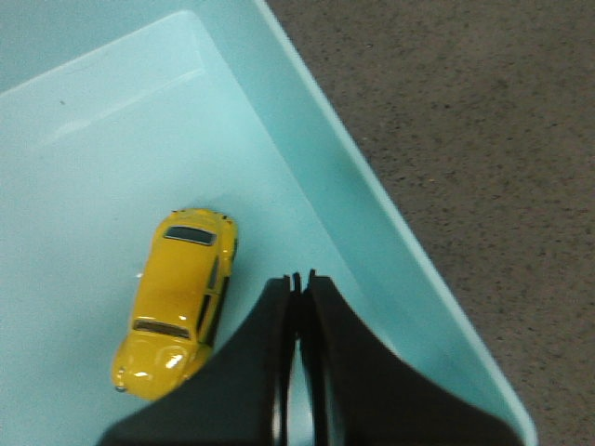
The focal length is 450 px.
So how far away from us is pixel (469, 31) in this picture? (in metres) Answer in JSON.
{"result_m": 0.323}
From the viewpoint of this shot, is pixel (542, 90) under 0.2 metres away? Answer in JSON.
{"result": false}
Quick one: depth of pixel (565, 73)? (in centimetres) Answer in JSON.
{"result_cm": 31.5}
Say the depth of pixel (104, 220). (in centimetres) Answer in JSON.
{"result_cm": 27.7}
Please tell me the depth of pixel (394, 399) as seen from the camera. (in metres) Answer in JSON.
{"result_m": 0.066}
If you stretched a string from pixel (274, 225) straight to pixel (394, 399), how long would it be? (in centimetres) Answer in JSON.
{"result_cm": 21.7}
